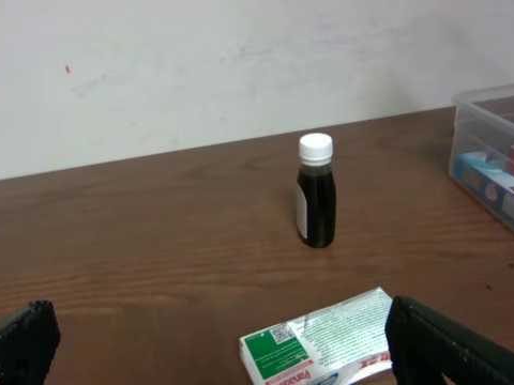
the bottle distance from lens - 32.9 cm
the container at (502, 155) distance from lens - 33.8 cm
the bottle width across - 3.5 cm
